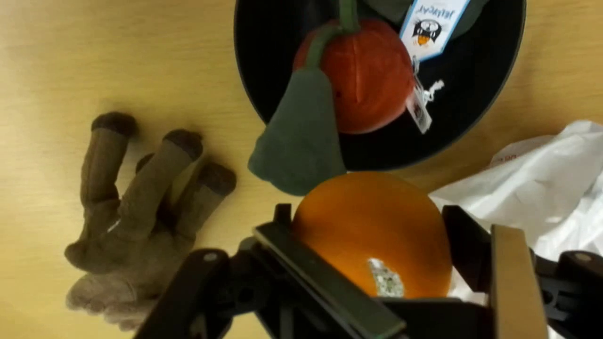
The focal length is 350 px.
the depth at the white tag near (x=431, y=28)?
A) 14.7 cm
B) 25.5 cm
B
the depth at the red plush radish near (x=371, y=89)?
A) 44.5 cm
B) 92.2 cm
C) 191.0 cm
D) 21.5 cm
D
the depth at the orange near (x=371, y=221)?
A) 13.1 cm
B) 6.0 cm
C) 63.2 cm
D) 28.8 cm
A
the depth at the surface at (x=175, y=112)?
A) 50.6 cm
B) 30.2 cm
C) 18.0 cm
B
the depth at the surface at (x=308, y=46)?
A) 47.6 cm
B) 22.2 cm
B
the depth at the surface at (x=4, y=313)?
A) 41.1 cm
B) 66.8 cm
A
